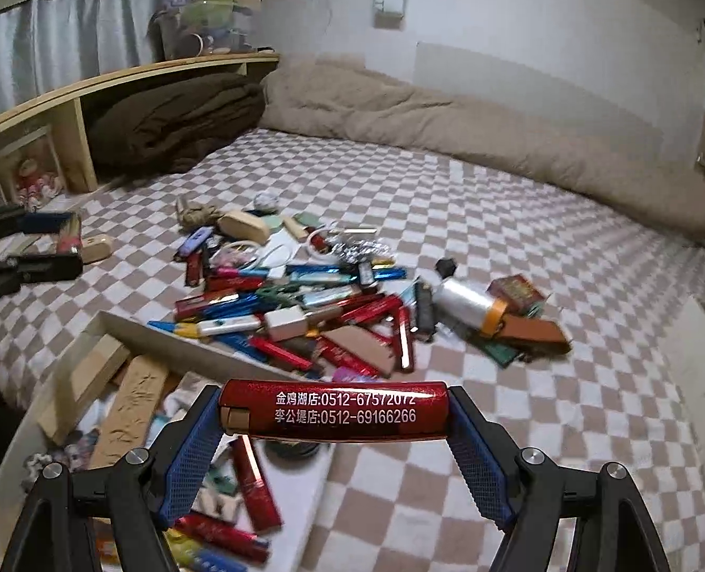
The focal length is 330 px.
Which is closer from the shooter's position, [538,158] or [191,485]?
[191,485]

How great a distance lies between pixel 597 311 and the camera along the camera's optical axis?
381mm

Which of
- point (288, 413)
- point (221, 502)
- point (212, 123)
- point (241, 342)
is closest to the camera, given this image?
point (288, 413)

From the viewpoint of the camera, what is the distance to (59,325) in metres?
0.273

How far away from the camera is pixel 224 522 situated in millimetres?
169

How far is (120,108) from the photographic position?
503 millimetres

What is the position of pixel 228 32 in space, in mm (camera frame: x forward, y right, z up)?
(726, -360, 792)

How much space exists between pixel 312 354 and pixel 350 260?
0.146 m

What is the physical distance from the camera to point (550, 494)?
0.055 metres

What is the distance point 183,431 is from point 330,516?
16.8cm

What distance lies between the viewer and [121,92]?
51.8 cm

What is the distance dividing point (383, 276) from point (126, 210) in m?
0.496

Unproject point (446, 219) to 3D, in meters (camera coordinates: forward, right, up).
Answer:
(0.564, 0.169, 0.121)

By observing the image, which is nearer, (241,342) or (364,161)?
(241,342)

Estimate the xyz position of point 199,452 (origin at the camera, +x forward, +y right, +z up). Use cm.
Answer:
(8.2, -4.6, -5.0)

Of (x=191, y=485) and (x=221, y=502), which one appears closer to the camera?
(x=191, y=485)

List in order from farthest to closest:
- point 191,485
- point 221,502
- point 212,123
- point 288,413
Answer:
point 212,123, point 221,502, point 288,413, point 191,485

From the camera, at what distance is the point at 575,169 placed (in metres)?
0.760

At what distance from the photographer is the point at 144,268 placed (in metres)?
0.388

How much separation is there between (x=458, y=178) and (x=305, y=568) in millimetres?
805

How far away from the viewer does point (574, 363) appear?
310mm

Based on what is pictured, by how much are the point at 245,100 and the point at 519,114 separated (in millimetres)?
844

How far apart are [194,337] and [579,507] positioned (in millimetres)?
337
